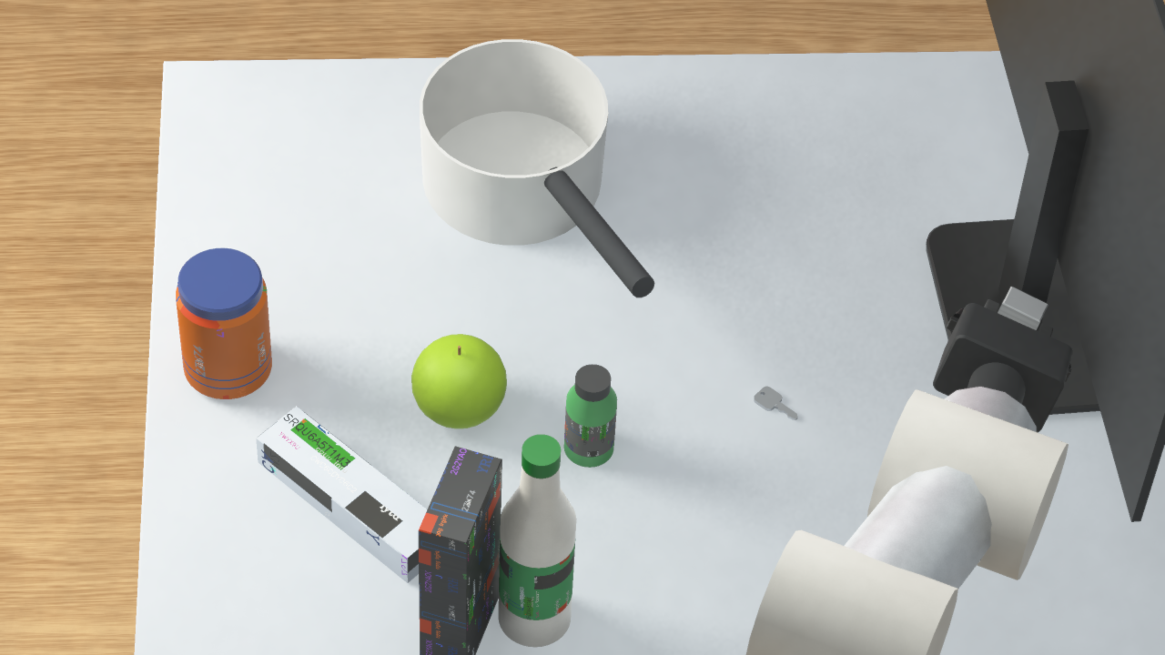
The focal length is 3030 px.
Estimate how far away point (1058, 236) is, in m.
2.581
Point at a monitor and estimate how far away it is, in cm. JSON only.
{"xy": [1083, 213], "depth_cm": 251.6}
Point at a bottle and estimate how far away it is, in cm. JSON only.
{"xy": [537, 550], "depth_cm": 236.7}
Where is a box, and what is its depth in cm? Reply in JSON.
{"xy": [344, 489], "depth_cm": 252.3}
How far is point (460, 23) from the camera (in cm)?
395.1
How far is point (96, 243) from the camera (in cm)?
369.5
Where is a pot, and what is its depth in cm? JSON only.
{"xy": [520, 149], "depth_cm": 281.1}
